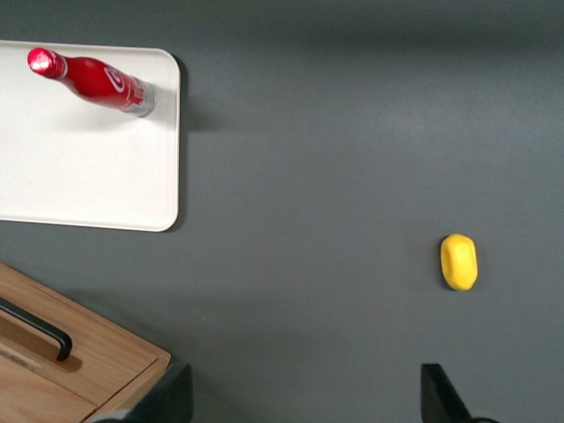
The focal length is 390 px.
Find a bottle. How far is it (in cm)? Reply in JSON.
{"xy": [95, 81], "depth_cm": 44.6}
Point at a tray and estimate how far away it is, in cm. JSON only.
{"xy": [85, 163], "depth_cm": 58.6}
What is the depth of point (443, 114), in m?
0.55
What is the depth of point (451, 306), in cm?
59.2
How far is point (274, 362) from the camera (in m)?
0.62
